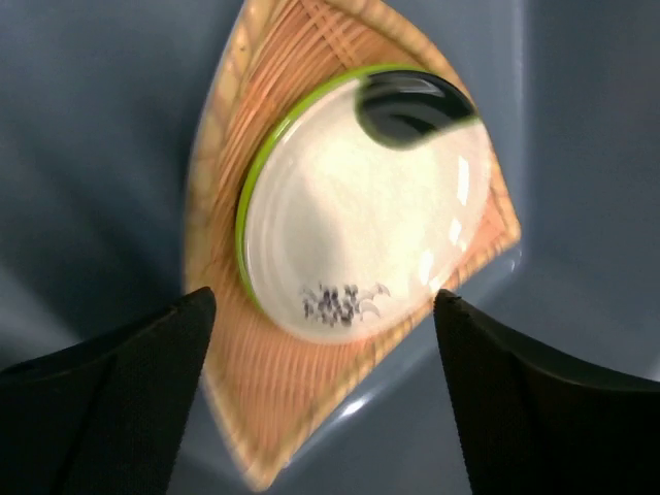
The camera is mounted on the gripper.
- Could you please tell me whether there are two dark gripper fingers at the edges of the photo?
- Yes, two dark gripper fingers reach in from the lower left and lower right.
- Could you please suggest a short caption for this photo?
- Plate in a woven basket
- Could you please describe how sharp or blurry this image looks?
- The image is rather soft and blurry, with little fine detail.
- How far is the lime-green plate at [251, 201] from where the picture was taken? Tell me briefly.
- It's about 6.4 inches away.
